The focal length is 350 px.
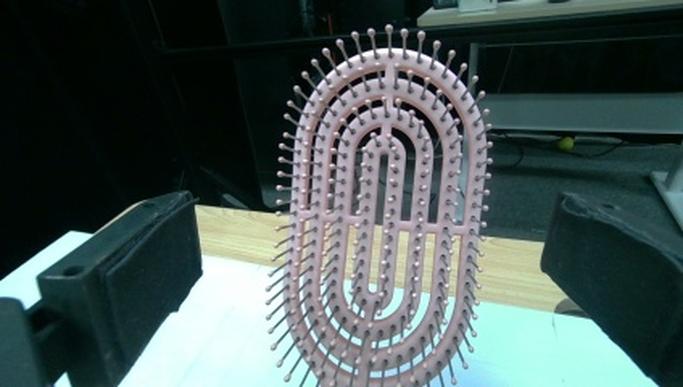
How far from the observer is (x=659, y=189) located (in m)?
1.376

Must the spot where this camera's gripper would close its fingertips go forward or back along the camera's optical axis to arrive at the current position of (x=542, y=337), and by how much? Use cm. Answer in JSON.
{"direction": "forward", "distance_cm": 12.1}

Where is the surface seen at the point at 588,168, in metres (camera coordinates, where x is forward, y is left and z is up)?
(1.605, -1.144, 0.114)

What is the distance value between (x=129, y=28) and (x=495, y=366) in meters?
1.336

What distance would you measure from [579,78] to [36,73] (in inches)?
72.76

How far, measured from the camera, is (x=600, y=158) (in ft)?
5.429

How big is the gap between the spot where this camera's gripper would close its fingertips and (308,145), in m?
0.042

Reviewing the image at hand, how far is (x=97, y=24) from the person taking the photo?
1.088m

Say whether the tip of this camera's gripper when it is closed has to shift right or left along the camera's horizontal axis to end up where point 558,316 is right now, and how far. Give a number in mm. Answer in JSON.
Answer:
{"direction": "right", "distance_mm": 144}

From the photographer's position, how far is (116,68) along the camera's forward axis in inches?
45.71

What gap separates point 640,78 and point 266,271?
1.615 meters

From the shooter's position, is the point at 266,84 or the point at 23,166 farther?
the point at 266,84

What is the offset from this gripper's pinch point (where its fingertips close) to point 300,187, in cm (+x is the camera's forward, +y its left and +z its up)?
(2.7, 2.5, 0.9)

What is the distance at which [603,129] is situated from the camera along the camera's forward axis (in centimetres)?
138.9

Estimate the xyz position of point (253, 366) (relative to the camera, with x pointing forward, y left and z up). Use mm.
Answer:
(245, 61, -122)

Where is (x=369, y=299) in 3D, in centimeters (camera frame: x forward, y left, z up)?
(13.1, -1.1, -4.0)

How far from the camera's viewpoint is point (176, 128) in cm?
130.0

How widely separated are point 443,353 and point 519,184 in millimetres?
1642

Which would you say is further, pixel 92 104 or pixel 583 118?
pixel 583 118

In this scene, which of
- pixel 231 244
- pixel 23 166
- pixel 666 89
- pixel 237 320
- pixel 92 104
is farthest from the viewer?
pixel 666 89

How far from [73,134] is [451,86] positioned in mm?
1291

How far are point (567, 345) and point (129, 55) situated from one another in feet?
4.673

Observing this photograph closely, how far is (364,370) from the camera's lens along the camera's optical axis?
0.127 metres

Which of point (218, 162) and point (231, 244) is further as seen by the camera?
point (218, 162)

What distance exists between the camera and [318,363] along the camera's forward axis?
5.13 inches

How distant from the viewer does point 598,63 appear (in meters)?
1.342

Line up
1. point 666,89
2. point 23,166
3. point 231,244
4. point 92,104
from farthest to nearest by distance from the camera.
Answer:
1. point 666,89
2. point 92,104
3. point 23,166
4. point 231,244
